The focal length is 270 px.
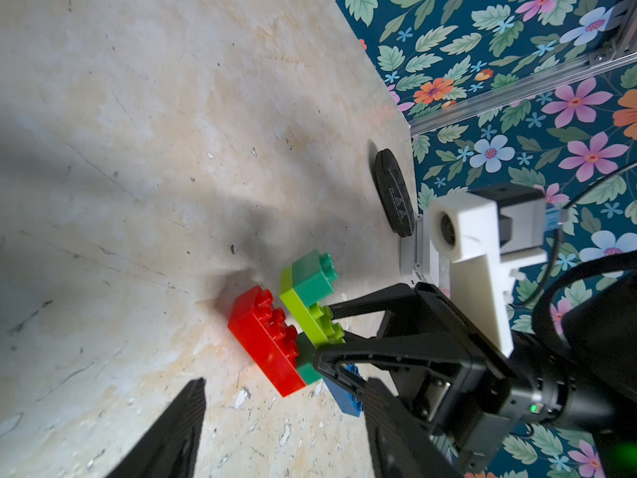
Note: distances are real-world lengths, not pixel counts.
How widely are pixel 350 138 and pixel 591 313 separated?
31.4cm

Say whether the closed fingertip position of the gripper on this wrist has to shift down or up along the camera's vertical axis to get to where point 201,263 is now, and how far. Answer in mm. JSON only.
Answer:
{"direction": "up", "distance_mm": 36}

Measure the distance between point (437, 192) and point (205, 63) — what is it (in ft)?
2.464

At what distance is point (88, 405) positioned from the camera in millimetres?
107

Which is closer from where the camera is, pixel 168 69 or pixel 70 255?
pixel 70 255

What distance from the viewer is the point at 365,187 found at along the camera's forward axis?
43.1 centimetres

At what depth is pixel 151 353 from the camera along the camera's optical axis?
0.132m

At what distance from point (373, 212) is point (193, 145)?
0.327 metres

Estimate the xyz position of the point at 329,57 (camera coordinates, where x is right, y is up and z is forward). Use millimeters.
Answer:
(14, 238, 379)

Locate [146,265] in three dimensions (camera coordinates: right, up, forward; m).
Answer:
(-0.093, -0.013, 0.135)

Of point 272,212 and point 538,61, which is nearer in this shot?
point 272,212

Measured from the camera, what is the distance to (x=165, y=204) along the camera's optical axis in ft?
0.485

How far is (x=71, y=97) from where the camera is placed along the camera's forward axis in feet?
0.376

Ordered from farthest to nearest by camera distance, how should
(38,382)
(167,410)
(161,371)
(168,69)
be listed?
(168,69), (161,371), (38,382), (167,410)

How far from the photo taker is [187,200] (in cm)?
16.1

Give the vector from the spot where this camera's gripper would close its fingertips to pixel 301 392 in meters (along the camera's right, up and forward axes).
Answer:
(-0.006, -0.076, 0.141)

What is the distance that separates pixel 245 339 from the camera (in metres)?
0.161

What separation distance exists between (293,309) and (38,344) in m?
0.115

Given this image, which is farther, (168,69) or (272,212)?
(272,212)

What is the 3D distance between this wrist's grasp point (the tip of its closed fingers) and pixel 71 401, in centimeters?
9.6

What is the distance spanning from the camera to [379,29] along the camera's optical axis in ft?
1.739

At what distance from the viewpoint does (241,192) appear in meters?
0.201

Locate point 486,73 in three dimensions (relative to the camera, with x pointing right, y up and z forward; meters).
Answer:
(0.394, 0.370, 0.685)

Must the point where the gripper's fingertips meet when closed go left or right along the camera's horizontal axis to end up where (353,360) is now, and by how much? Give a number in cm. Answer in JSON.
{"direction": "right", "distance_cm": 3.0}

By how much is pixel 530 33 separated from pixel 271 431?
2.653ft

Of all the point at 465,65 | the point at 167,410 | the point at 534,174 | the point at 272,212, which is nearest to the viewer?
the point at 167,410

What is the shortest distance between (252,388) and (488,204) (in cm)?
17.9
